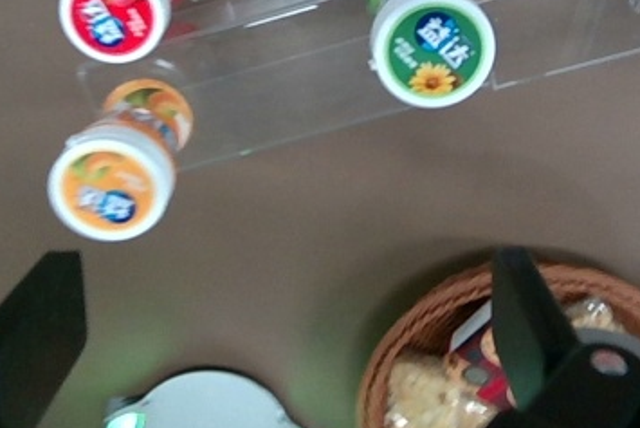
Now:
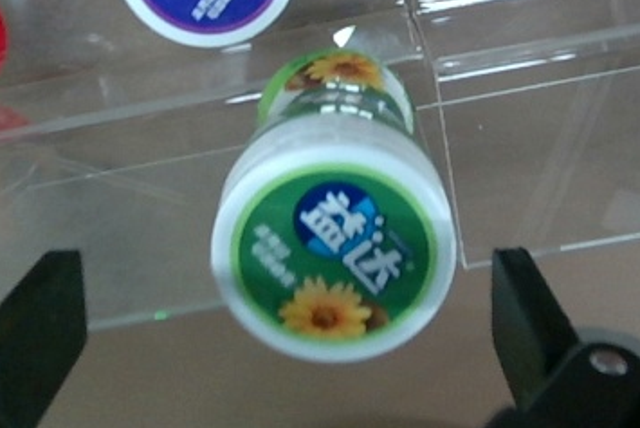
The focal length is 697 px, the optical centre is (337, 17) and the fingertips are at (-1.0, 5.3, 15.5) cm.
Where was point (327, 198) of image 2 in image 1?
[430, 21]
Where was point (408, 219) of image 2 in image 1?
[471, 29]
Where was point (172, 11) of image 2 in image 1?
out of view
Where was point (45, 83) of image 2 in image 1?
[209, 4]
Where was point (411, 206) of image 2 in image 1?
[472, 22]
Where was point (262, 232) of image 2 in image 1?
[399, 41]
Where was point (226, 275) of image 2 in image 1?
[382, 66]
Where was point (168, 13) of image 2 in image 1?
out of view
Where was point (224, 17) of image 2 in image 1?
out of view
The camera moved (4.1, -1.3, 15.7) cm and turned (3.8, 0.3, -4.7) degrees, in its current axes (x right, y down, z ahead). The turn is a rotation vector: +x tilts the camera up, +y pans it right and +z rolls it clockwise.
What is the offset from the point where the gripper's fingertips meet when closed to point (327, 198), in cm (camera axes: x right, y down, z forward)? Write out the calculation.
Match in image 1: (430, 21)
Lens distortion: small
Corrected for the turn = (430, 21) rotated by (-3.8, -0.3, 4.7) degrees = (424, 75)
Disparity in y = 75 - 198 = -123 px
Pixels from centre = 75 - 17 = 58 px
Depth = (focal length × move down - pixels from centre × move ahead) / disparity = (697 × (-1.3) - 58 × 15.7) / (-123) = (-906.1 - 910.6) / (-123) = -1816.7 / (-123) = 14.8 cm
Right of the camera = (x - centre x) × depth / focal length = (327 - 337) × 14.8 / 697 = -0.2 cm
Down from the camera = (y - centre y) × depth / focal length = (198 - 17) × 14.8 / 697 = 3.8 cm
From the fingertips = (right, down, depth) - fingertips = (-0.2, 3.8, 14.8) - (-1.0, 5.3, 15.5) = (0.8, -1.5, -0.7) cm
Between the fingers? maybe
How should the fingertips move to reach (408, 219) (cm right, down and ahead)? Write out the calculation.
Match in image 1: (471, 29)
Lens distortion: small
Corrected for the turn = (471, 29) rotated by (-3.8, -0.3, 4.7) degrees = (464, 86)
Disparity in y = 86 - 219 = -133 px
Pixels from centre = 86 - 17 = 69 px
Depth = (focal length × move down - pixels from centre × move ahead) / disparity = (697 × (-1.3) - 69 × 15.7) / (-133) = (-906.1 - 1083.3) / (-133) = -1989.4 / (-133) = 15.0 cm
Right of the camera = (x - centre x) × depth / focal length = (408 - 337) × 15.0 / 697 = 1.5 cm
Down from the camera = (y - centre y) × depth / focal length = (219 - 17) × 15.0 / 697 = 4.3 cm
From the fingertips = (right, down, depth) - fingertips = (1.5, 4.3, 15.0) - (-1.0, 5.3, 15.5) = (2.5, -1.0, -0.5) cm
Between the fingers? maybe
